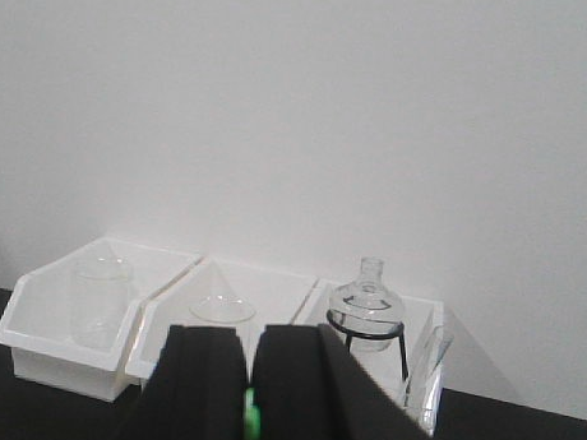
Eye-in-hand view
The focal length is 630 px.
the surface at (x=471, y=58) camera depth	725 millimeters.
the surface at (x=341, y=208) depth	802 millimeters.
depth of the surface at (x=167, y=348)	109 millimeters.
